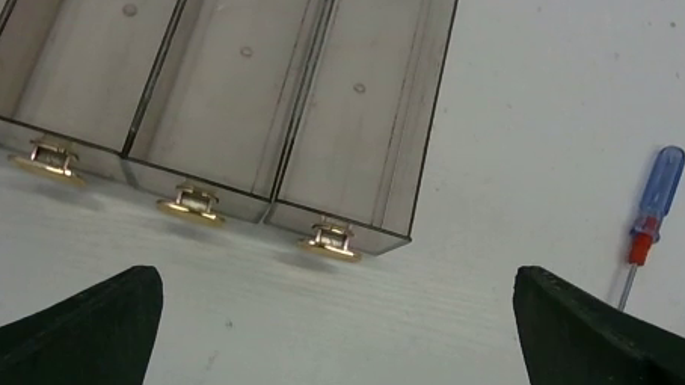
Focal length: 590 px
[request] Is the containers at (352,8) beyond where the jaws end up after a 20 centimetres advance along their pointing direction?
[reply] yes
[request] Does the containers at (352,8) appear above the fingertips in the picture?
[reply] yes
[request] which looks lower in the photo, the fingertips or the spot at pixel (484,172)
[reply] the fingertips
